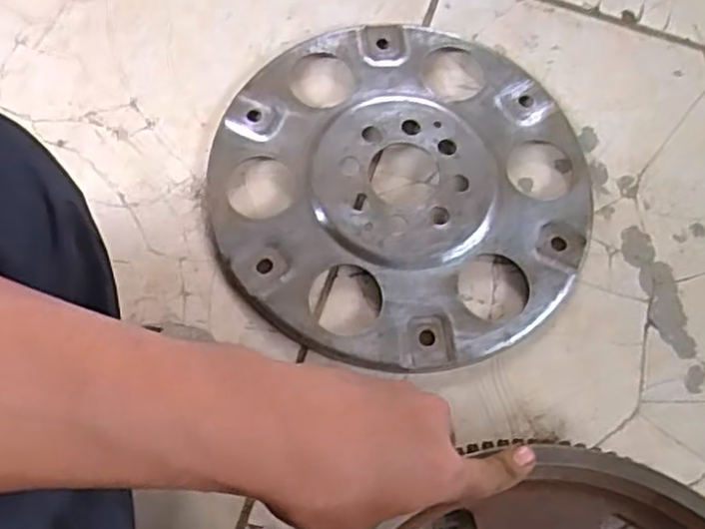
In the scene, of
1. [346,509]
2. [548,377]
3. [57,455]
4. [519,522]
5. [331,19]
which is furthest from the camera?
[331,19]

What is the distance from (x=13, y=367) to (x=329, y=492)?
13.3 cm

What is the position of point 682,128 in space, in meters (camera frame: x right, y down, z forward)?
(0.245, -0.101, 0.530)

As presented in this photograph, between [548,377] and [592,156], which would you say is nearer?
[548,377]

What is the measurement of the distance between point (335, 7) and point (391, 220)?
0.641 feet

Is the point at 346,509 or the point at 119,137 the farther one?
the point at 119,137

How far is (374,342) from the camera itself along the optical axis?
45.6 centimetres

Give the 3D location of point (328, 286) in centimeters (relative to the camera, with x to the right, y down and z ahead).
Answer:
(-1.6, 1.5, 47.4)

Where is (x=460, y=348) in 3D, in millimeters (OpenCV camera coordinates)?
(69, 54, 456)

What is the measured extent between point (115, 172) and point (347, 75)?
0.183 meters

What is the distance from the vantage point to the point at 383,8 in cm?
56.2

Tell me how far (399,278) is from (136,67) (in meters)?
0.251

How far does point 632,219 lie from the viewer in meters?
0.503

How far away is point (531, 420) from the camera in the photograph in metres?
0.450

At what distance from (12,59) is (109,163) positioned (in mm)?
119

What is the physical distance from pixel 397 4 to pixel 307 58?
0.298 ft

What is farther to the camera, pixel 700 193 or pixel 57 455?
pixel 700 193

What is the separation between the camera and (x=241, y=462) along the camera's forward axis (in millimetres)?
273

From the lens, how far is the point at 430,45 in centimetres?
54.1

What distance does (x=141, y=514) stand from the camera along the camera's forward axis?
0.409 meters

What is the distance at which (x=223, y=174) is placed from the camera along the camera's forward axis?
501 mm

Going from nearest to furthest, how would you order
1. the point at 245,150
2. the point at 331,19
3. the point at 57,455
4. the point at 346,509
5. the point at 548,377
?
the point at 57,455
the point at 346,509
the point at 548,377
the point at 245,150
the point at 331,19

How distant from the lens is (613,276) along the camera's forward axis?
0.486 m
